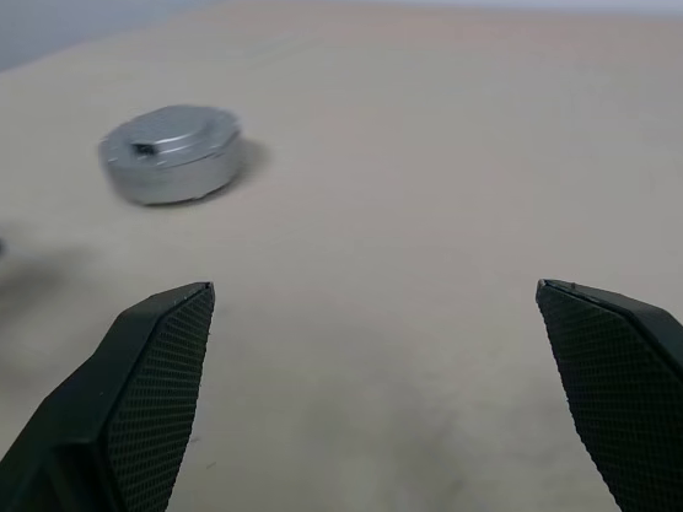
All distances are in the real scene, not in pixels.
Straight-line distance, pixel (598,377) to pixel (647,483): 1.7 cm.
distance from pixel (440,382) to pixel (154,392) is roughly 11.7 cm
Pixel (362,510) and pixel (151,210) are 20.5 cm apart.
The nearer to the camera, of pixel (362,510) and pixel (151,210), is pixel (362,510).
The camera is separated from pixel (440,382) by 16.7 cm.
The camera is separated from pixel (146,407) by 6.7 cm.
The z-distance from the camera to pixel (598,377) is 8.4 cm.
